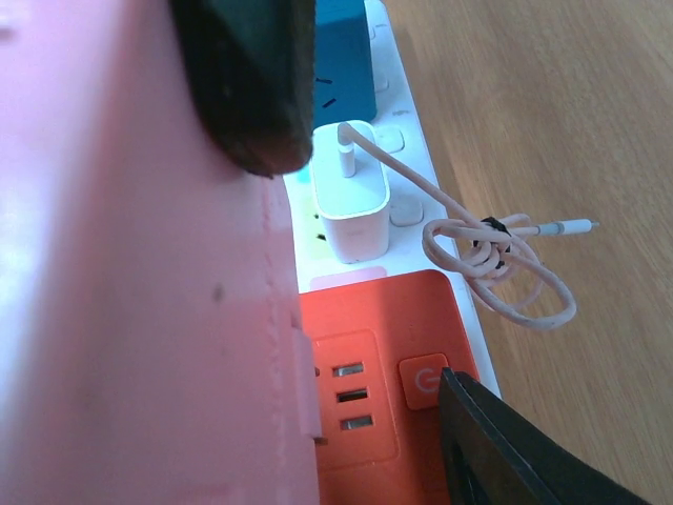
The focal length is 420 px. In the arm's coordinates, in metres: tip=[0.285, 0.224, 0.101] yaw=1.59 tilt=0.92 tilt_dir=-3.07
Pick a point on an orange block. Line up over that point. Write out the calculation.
Orange block: at (368, 358)
Spot straight below the gripper: (338, 399)
Gap right in the image: about 0.007 m
Gap up in the image: about 0.010 m
Image right, in the arm's axes = (cos(yaw), sin(yaw)) = (cos(1.59), sin(1.59)) = (-0.019, 1.000)
Image up, in the arm's axes = (-sin(yaw), cos(yaw)) = (-1.000, -0.019)
Move = gap right * image right + gap up * image up = 0.007 * (-0.019, 1.000) + 0.010 * (-1.000, -0.019) = (-0.010, 0.007) m
New position = tip + move = (0.285, 0.224) + (-0.010, 0.007) = (0.275, 0.231) m
Distance to move = sqrt((-0.010)^2 + 0.007^2) = 0.012 m
Lined up already (within 0.02 m)? 0.012 < 0.02, so yes
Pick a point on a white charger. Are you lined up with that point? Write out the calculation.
White charger: at (352, 205)
Spot straight below the gripper: (338, 399)
Gap right in the image: about 0.004 m
Gap up in the image: about 0.067 m
Image right, in the arm's axes = (cos(yaw), sin(yaw)) = (cos(1.59), sin(1.59)) = (-0.019, 1.000)
Image up, in the arm's axes = (-sin(yaw), cos(yaw)) = (-1.000, -0.019)
Move = gap right * image right + gap up * image up = 0.004 * (-0.019, 1.000) + 0.067 * (-1.000, -0.019) = (-0.067, 0.003) m
New position = tip + move = (0.285, 0.224) + (-0.067, 0.003) = (0.218, 0.227) m
Distance to move = sqrt((-0.067)^2 + 0.003^2) = 0.067 m
Lined up (within 0.02 m)? 0.067 >= 0.02, so no
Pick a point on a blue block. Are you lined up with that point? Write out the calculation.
Blue block: at (342, 42)
Spot straight below the gripper: (338, 399)
Gap right in the image: about 0.002 m
Gap up in the image: about 0.140 m
Image right, in the arm's axes = (cos(yaw), sin(yaw)) = (cos(1.59), sin(1.59)) = (-0.019, 1.000)
Image up, in the arm's axes = (-sin(yaw), cos(yaw)) = (-1.000, -0.019)
Move = gap right * image right + gap up * image up = 0.002 * (-0.019, 1.000) + 0.140 * (-1.000, -0.019) = (-0.140, -0.001) m
New position = tip + move = (0.285, 0.224) + (-0.140, -0.001) = (0.145, 0.223) m
Distance to move = sqrt((-0.140)^2 + (-0.001)^2) = 0.140 m
Lined up (within 0.02 m)? 0.140 >= 0.02, so no
